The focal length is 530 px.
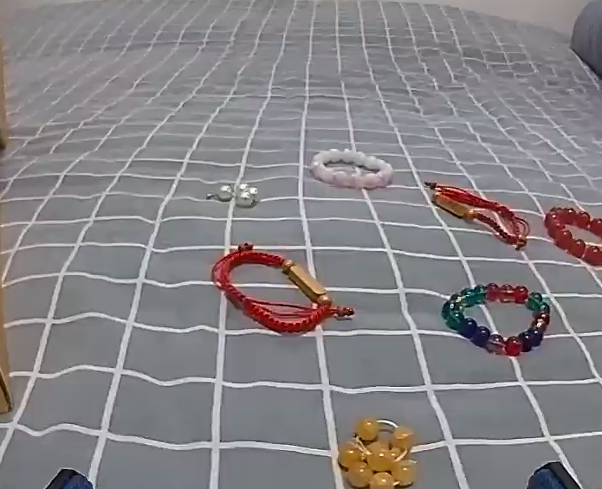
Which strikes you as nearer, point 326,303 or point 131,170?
point 326,303

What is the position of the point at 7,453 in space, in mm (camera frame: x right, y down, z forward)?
(-125, 83, 187)

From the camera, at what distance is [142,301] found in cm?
28.0

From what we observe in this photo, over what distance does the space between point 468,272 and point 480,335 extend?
6.5 cm

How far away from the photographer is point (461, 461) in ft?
0.65

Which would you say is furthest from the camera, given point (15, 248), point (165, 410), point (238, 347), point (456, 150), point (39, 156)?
point (456, 150)

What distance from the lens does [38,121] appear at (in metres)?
0.59

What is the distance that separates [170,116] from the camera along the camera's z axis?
0.57m

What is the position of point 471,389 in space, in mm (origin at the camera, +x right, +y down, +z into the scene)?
(81, 67, 236)

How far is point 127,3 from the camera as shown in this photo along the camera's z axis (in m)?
1.11

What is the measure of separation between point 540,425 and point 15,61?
1.08 meters

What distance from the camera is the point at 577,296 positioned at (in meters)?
0.31

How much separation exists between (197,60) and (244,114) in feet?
1.06

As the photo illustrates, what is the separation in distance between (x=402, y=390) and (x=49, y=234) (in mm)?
252

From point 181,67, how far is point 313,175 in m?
0.47

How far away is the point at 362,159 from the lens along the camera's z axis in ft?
1.53

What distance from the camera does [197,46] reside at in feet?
3.02

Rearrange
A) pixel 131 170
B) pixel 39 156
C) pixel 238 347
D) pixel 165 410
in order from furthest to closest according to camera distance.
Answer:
pixel 39 156, pixel 131 170, pixel 238 347, pixel 165 410

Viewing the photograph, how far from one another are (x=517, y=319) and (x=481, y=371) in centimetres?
5.7

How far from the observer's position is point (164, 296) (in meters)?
0.28

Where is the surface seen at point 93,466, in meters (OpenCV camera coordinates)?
(-0.084, 0.086, 0.188)

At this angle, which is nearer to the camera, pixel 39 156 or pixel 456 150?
pixel 39 156

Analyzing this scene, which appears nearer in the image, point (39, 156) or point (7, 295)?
point (7, 295)
